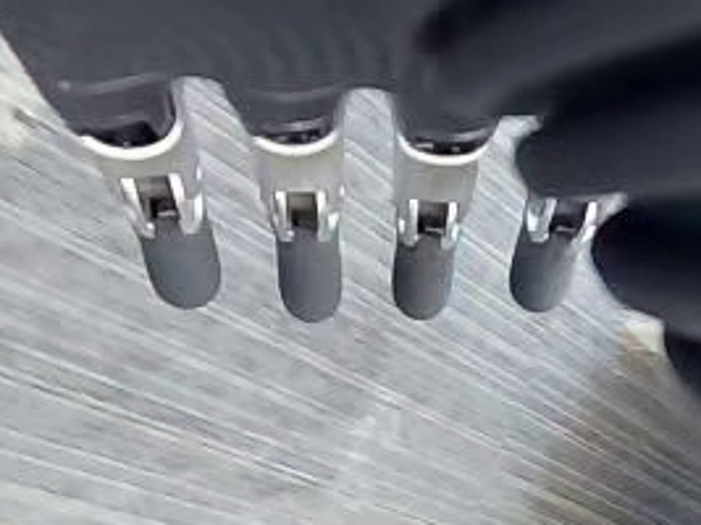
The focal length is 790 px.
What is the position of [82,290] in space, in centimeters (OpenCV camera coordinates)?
(-16.7, 1.9, 53.6)

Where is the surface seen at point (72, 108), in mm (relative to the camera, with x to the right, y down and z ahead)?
(-32, -18, 103)

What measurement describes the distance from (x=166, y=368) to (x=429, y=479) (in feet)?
0.849

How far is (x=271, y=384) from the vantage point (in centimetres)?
60.4

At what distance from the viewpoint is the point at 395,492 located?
0.672 meters

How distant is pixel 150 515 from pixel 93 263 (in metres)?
0.183

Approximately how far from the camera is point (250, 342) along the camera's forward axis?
59.3cm

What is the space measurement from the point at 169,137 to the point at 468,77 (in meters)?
0.073

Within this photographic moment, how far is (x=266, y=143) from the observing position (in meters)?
0.138

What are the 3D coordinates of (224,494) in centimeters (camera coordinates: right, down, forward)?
(-9.2, 17.3, 59.6)

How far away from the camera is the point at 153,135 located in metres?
0.123

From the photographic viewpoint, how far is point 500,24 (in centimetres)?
6.3

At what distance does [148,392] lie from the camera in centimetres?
56.4

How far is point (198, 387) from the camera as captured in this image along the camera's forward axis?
580 mm

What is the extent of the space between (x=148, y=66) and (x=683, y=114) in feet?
0.189

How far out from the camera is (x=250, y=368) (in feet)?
1.955
